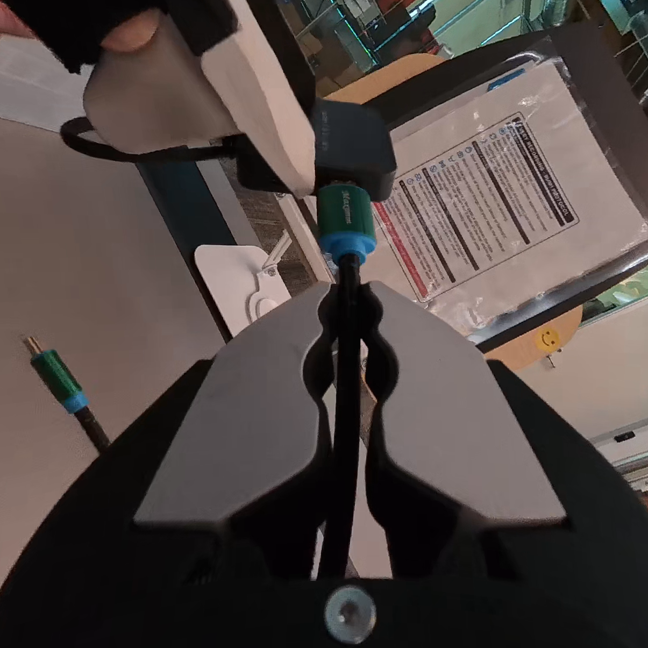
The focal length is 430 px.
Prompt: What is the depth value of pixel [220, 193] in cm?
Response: 62.5

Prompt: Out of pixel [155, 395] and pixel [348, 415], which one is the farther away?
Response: pixel [155, 395]

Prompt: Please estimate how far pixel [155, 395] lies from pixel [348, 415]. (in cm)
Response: 31.0

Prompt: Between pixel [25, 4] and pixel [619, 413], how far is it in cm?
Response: 443.8

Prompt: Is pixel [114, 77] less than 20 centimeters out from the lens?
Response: yes

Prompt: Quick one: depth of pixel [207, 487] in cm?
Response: 7.1

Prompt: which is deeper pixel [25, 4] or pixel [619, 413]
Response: pixel [619, 413]

